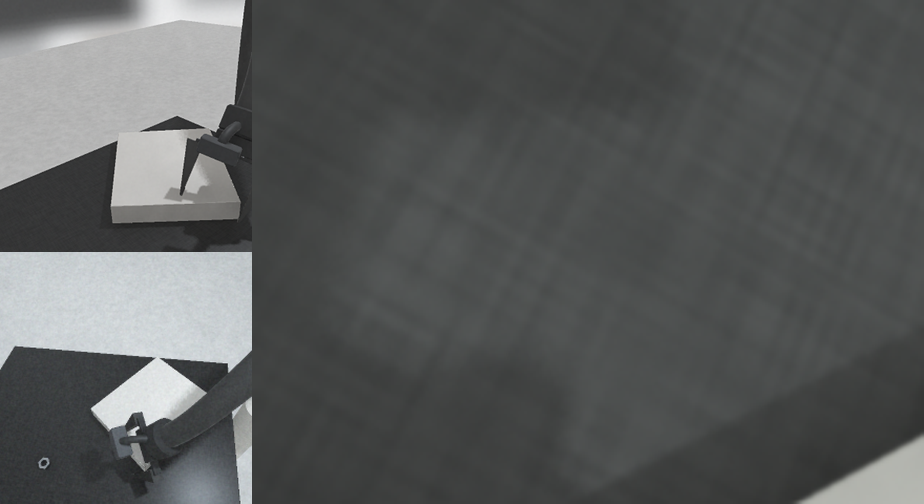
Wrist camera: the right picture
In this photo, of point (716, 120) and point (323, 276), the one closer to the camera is point (323, 276).
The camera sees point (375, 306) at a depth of 13.7 centimetres.
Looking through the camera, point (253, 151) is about 13.7 centimetres away.
